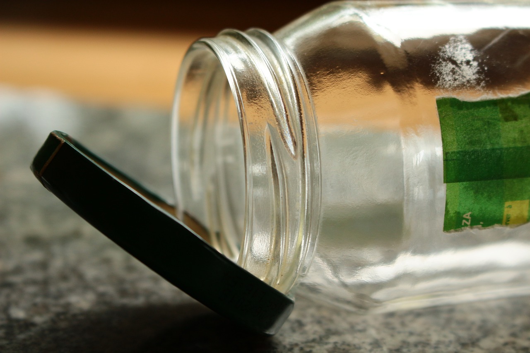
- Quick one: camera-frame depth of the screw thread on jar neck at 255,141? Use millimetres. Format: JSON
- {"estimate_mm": 189}
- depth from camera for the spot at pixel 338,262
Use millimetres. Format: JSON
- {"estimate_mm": 196}
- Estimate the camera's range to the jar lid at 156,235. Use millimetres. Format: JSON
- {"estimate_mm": 180}
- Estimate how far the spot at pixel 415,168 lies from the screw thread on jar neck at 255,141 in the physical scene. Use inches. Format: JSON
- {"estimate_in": 1.4}
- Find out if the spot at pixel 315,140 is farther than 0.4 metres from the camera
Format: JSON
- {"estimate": false}
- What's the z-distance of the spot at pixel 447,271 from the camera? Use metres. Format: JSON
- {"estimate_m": 0.200}
